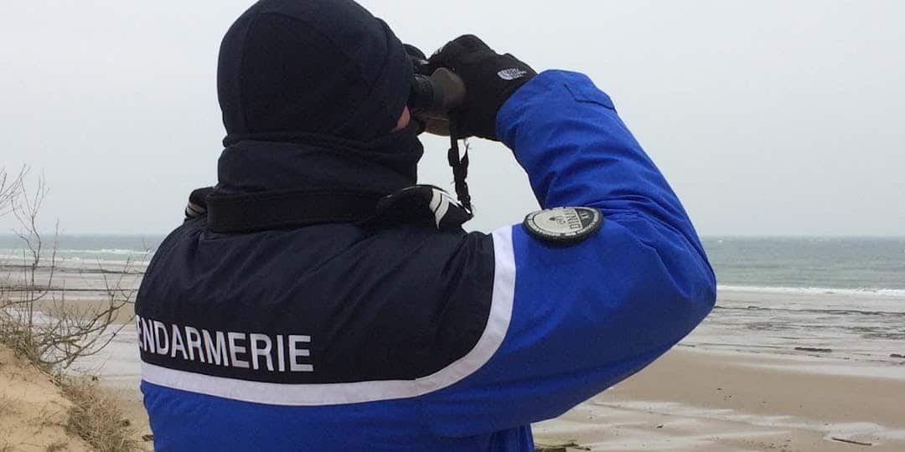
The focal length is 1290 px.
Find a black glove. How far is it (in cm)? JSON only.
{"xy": [481, 83], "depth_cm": 159.7}
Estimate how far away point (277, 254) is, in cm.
138.8
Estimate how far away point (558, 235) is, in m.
1.338
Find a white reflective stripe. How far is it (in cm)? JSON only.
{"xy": [366, 388], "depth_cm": 134.7}
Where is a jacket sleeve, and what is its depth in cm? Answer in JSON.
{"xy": [581, 280], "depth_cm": 132.2}
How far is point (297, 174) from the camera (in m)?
1.405
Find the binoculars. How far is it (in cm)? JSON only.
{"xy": [432, 92], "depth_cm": 154.8}
